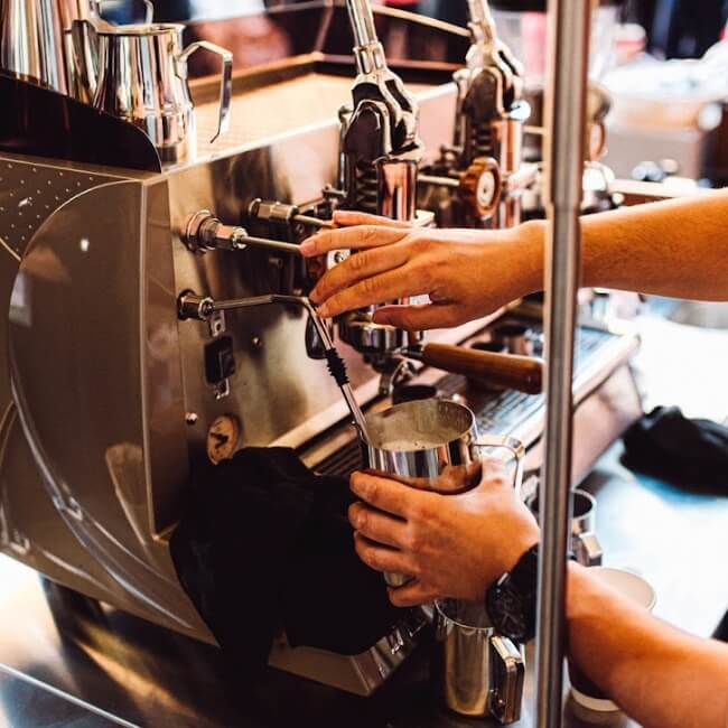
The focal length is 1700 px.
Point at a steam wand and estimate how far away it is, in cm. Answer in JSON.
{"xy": [333, 356], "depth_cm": 154.6}
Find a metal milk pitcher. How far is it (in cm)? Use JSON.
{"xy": [431, 448], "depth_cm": 144.8}
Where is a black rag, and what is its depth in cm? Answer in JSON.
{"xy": [276, 560], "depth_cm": 154.7}
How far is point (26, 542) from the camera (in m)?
1.774
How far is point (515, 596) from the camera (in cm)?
137.6
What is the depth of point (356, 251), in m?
1.576
